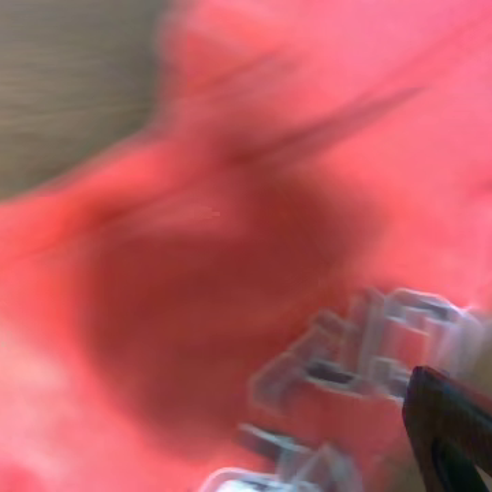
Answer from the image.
* **the cloth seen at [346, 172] along-axis offset from the gripper tips:** 15.1 centimetres
* **the cloth left or right of hand:** right
